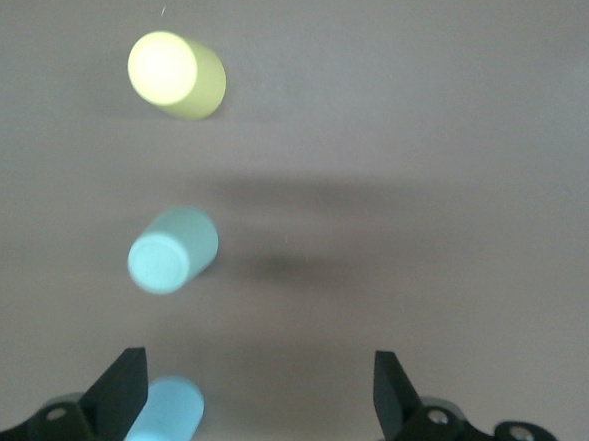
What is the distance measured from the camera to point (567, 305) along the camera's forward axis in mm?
439

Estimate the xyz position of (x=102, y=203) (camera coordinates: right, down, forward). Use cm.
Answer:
(-20.7, -1.8, 41.2)

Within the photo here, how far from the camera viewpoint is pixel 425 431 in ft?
0.33

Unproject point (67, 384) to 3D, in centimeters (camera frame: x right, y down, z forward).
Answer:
(-27.4, 19.8, 46.0)

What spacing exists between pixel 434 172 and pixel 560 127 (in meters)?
0.14

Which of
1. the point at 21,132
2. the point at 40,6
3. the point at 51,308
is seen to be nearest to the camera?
the point at 40,6

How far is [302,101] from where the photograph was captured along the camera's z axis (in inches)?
15.37

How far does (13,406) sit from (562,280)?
0.66m

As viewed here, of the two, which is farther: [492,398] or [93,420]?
[492,398]

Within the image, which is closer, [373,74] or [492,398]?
[373,74]

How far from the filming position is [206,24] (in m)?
0.37

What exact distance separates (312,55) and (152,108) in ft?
0.56

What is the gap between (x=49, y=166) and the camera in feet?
1.32

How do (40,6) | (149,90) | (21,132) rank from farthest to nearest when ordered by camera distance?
(21,132), (40,6), (149,90)

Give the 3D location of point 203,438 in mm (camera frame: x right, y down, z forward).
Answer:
(-113, 270, 476)

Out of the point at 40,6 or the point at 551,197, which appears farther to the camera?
the point at 551,197

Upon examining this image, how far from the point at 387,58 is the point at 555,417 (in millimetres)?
466

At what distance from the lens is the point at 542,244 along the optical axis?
0.42 meters

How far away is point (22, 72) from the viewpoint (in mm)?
383

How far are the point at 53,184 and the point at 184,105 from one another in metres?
0.19

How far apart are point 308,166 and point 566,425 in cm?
44.5

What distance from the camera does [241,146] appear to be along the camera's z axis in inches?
15.73

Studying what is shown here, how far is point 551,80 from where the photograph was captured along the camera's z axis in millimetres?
386
